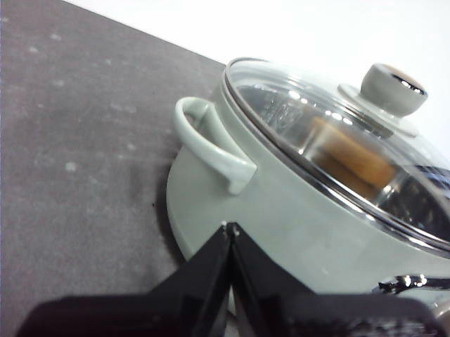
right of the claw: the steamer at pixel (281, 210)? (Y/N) Y
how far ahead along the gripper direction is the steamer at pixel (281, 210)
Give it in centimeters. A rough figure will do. about 5 cm
